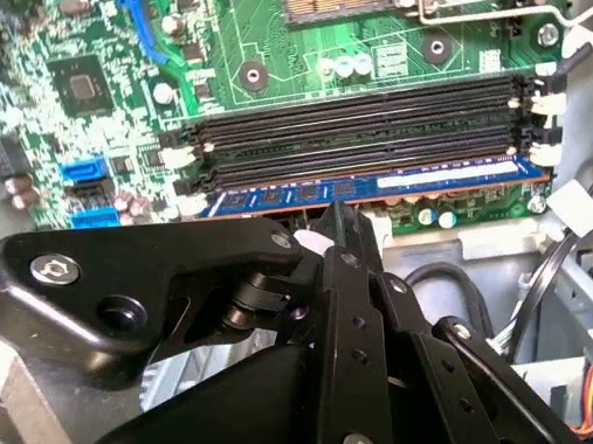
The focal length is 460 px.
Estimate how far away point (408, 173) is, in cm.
19.2
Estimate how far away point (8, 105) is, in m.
0.196
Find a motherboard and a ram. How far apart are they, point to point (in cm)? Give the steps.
Motherboard: pixel (291, 64), depth ≈ 18.9 cm
Ram: pixel (374, 189), depth ≈ 18.2 cm
Offset across the image ≈ 6.2 cm
Depth offset = 18.9 − 18.2 = 0.7 cm
Total distance = √(offset across the image² + depth offset²) = √(6.2² + 0.7²) = 6.2 cm
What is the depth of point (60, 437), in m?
0.061
